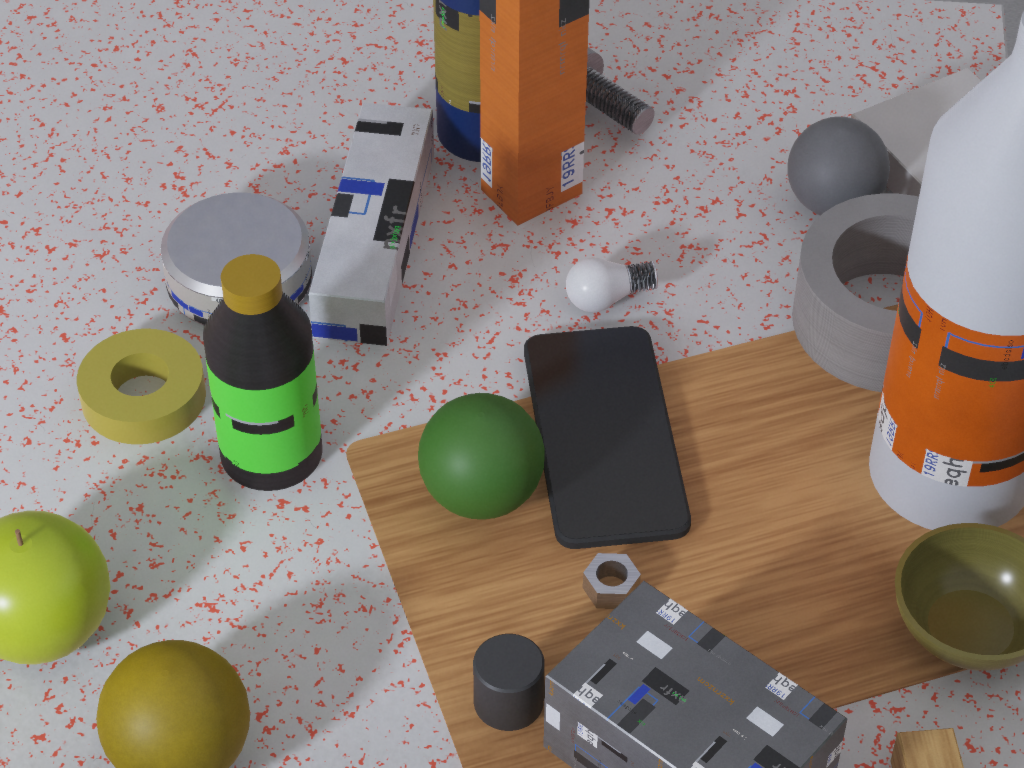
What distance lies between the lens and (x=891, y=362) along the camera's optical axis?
45.69 inches

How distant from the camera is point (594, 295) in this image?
128.7 cm

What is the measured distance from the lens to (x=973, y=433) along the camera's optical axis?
1.139 meters

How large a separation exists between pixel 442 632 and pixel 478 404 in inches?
4.67

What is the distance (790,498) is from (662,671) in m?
0.184

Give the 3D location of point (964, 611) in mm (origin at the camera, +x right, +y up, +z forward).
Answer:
(232, -117, 1162)

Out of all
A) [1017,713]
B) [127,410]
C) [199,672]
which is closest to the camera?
[199,672]

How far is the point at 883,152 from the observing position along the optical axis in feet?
4.361

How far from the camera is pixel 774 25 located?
58.25 inches

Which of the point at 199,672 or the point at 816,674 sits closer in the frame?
the point at 199,672

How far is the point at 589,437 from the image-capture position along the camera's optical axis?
123.3cm

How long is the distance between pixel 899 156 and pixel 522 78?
9.62 inches

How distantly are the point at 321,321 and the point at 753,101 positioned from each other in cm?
33.2

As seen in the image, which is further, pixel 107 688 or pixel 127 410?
pixel 127 410

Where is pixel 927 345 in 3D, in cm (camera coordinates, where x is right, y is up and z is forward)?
(20.4, 1.9, 111.4)

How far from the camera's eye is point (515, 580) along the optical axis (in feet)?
3.868

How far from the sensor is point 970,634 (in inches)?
45.37
